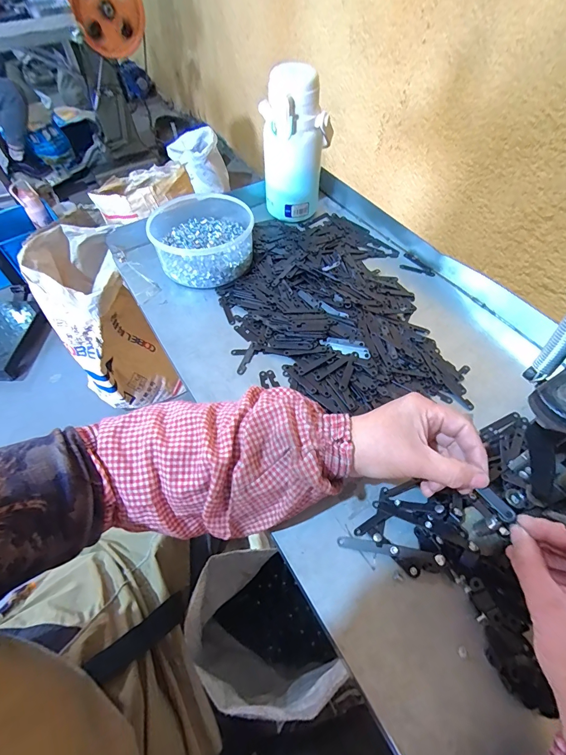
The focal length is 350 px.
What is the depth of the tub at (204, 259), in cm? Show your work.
Edges: (146, 234), (252, 234)
Physical size ≈ 16.4 cm
Size in the image = 252 - 146 = 106 px
Distance = focal length × physical size / size in the image = 350 × 16.4 / 106 = 54.2 cm
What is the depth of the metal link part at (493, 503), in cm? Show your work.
Edges: (481, 488), (514, 523)
Physical size ≈ 3.7 cm
Size in the image = √((514 - 481)² + (523 - 488)²) = 48 px
Distance = focal length × physical size / size in the image = 350 × 3.7 / 48 = 27.0 cm
